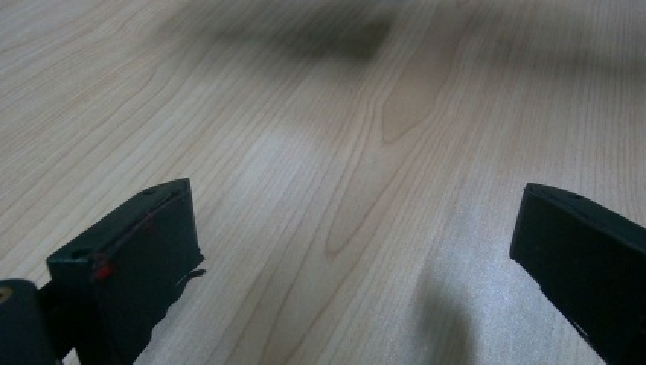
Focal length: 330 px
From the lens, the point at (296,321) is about 11 centimeters away.
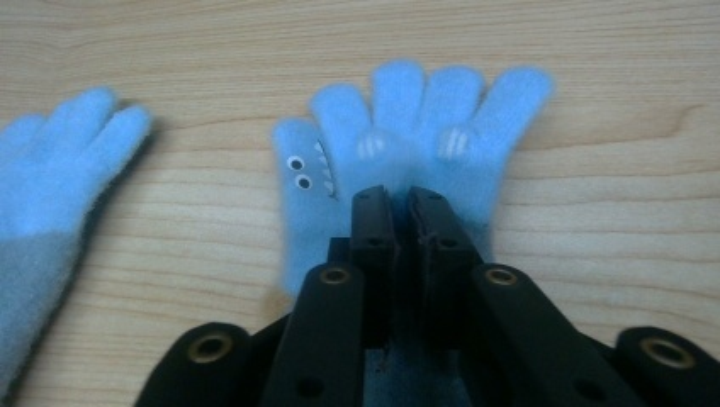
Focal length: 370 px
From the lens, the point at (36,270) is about 11 centimeters away.
